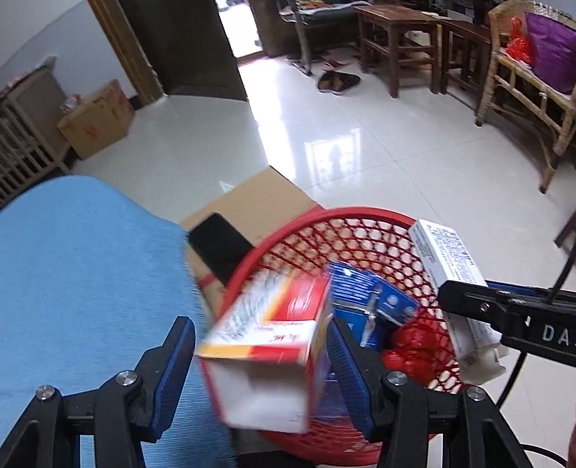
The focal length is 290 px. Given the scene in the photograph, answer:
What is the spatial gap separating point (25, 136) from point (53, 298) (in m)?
1.884

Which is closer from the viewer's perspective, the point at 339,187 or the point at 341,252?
the point at 341,252

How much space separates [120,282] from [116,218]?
93 millimetres

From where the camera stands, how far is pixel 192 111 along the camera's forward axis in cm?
172.7

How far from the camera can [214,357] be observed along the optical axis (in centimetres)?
9.5

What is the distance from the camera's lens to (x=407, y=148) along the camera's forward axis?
1135mm

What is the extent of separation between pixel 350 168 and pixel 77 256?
1.033 metres

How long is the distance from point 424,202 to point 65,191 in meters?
1.043

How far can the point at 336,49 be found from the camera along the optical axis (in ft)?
6.489

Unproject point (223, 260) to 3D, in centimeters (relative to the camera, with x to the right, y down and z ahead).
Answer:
(-9.7, 4.0, 42.4)

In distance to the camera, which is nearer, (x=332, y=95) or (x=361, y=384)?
(x=361, y=384)

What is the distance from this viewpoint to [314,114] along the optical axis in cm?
140.6

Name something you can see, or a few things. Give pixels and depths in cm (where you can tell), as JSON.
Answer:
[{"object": "flat cardboard sheet", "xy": [258, 200], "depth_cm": 49.3}, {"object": "red mesh basket", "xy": [356, 228]}, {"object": "red-and-white medicine box", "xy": [267, 349], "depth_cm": 9.7}, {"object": "blue cloth", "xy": [62, 297], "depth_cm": 22.9}]

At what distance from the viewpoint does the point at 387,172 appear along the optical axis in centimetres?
107.4

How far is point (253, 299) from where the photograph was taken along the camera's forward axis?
0.395 ft

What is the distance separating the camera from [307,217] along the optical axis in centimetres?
29.7

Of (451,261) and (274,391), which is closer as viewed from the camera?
(274,391)

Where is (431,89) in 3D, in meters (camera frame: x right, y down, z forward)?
(0.875, -0.860, 1.393)
